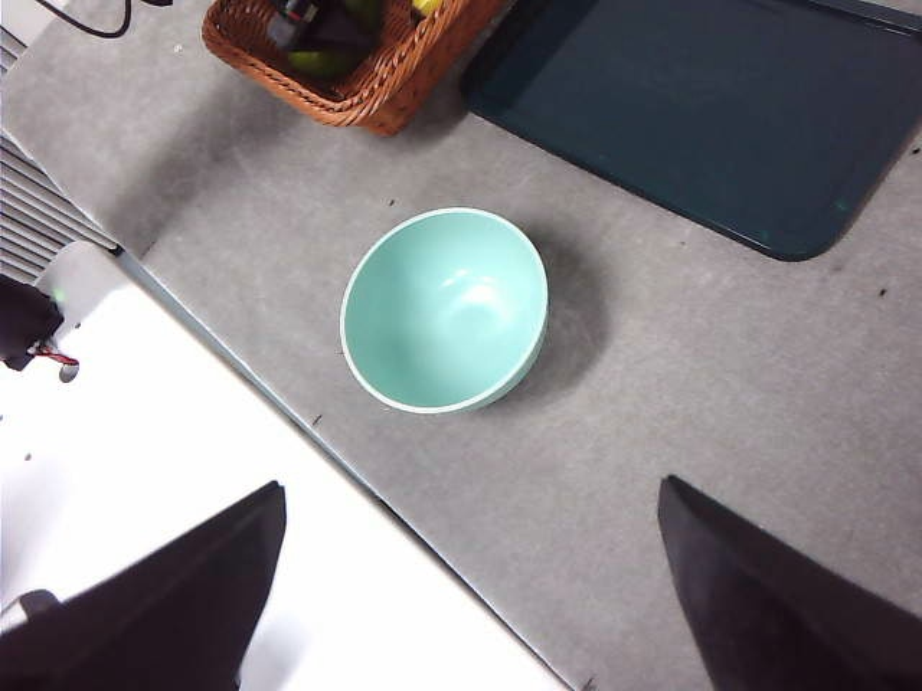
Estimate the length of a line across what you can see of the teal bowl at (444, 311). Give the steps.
True size ≈ 11.7 cm
Opposite edges: (443, 209), (443, 412)
Size in pixels = 412 - 209 = 203 px
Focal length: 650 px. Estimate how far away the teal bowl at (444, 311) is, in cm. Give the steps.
Distance = focal length · true size / size in pixels = 650 · 11.7 / 203 = 37.5 cm
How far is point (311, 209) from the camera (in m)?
0.477
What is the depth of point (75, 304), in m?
0.526
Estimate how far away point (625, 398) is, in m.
0.360
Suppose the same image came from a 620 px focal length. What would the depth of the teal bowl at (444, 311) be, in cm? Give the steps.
Distance = focal length · true size / size in pixels = 620 · 11.7 / 203 = 35.7 cm
